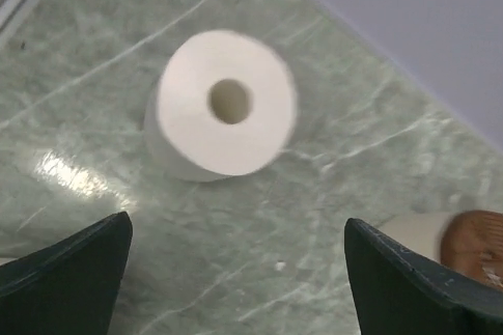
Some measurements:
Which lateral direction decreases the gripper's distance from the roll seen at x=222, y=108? left
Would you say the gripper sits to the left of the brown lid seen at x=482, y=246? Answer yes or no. Yes.
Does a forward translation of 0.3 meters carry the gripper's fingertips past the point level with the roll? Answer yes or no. Yes.
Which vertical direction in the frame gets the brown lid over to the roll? up
